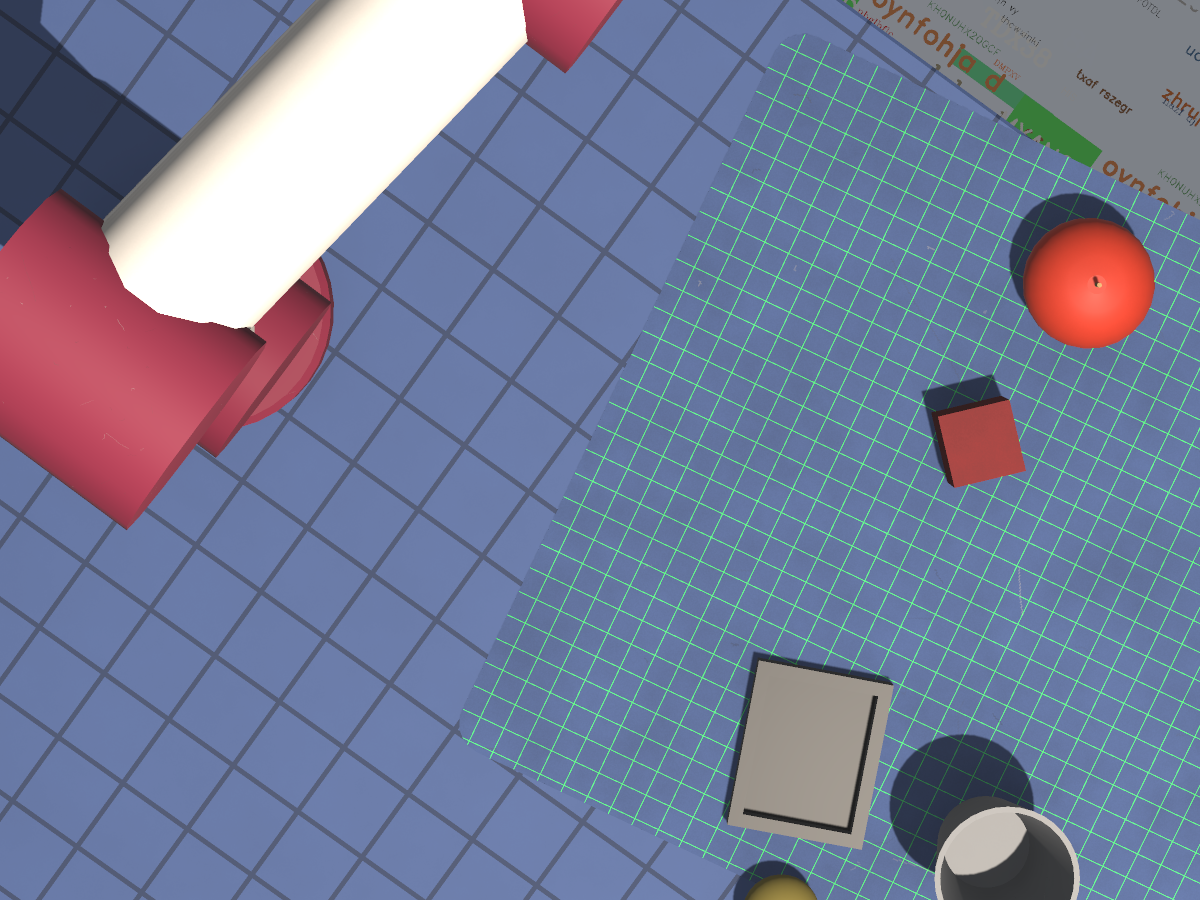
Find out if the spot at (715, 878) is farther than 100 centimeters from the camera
Yes.
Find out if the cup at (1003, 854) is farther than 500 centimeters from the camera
No.
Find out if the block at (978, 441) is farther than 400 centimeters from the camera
No.
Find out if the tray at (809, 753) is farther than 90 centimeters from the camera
Yes.
